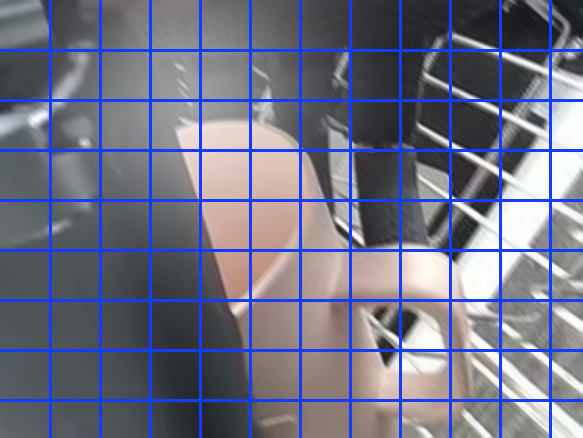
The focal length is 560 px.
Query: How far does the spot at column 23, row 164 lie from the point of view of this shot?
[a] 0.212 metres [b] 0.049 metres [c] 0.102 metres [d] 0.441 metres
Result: b
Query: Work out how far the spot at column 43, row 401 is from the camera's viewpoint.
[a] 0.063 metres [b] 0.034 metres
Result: a
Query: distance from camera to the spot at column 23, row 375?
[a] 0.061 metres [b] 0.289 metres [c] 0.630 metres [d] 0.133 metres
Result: a
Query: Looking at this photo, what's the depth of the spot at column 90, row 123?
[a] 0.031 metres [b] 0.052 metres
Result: b
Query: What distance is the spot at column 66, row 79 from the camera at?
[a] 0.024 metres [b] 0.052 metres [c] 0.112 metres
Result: b
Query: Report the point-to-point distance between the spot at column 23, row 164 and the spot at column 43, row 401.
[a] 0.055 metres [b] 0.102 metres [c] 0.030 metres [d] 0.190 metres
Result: c
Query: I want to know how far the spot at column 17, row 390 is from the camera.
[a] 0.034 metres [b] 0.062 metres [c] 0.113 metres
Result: b
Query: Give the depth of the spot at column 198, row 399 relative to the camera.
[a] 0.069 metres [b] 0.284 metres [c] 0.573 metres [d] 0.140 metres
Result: a
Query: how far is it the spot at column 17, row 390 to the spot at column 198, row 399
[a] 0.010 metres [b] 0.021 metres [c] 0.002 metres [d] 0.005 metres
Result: b
